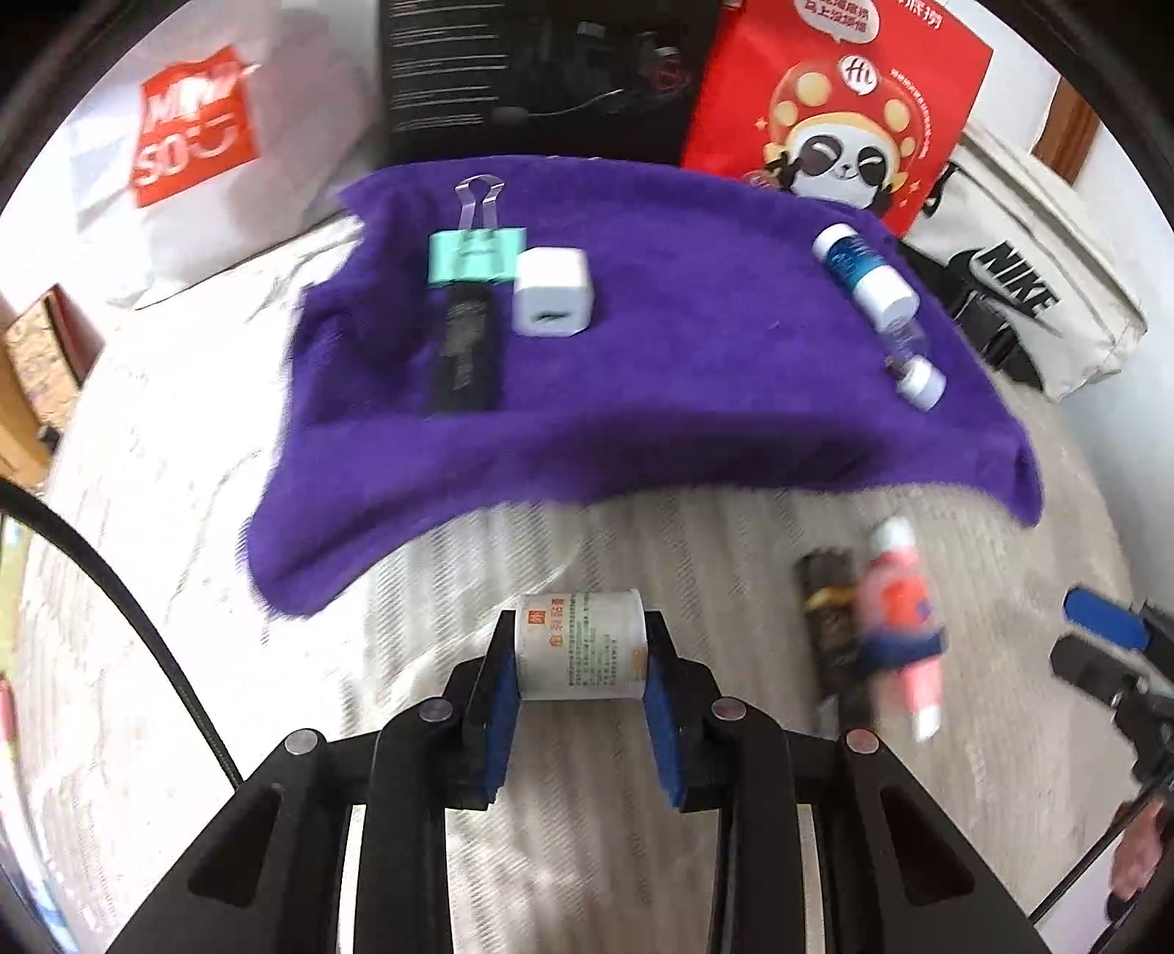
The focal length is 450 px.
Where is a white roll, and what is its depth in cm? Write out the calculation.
Position in the image: (577, 643)
Opposite edges: (515, 646), (646, 644)
Apparent size = √((646 − 515)² + (646 − 644)²) = 131 px
Real size ≈ 3.1 cm
Depth = focal length × real size / apparent size = 450 × 3.1 / 131 = 10.6 cm
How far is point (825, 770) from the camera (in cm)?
6.4
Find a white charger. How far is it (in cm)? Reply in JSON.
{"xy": [552, 279], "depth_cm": 15.7}
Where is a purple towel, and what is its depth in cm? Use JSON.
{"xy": [723, 362], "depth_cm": 18.2}
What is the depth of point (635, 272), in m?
0.205
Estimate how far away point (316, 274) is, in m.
0.197
